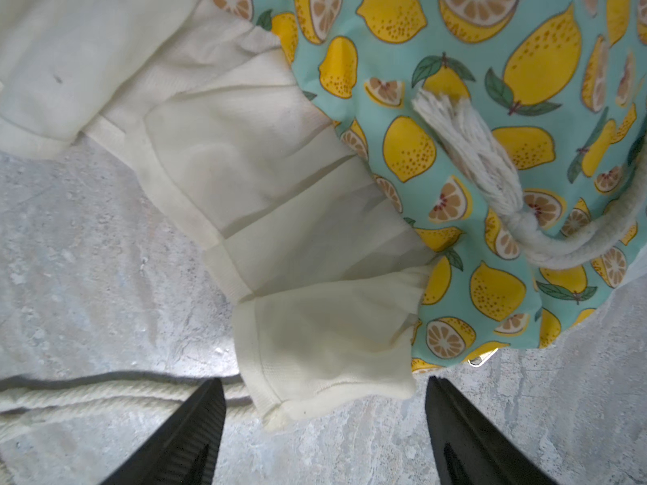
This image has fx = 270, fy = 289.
### Depth reading at pixel (430, 136)? Roughly is fine. Reply in plain English.
It's about 10 cm away.

### what depth is pixel (448, 195) at
Roughly is fine. Reply in plain English.
10 cm, roughly.

### Does the camera see pixel (21, 92) from a shorter distance than pixel (185, 419)?
no

